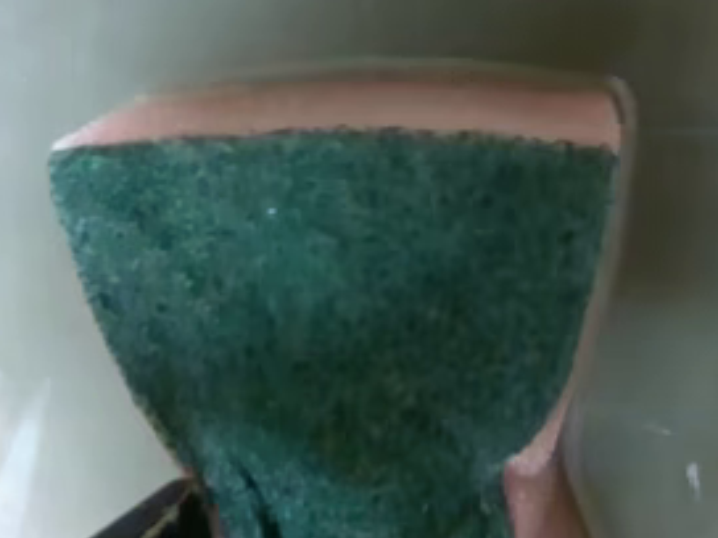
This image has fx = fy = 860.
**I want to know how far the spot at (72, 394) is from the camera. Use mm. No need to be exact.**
~121 mm

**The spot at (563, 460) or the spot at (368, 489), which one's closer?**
the spot at (368, 489)

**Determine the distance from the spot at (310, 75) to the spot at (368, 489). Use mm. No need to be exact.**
~47 mm

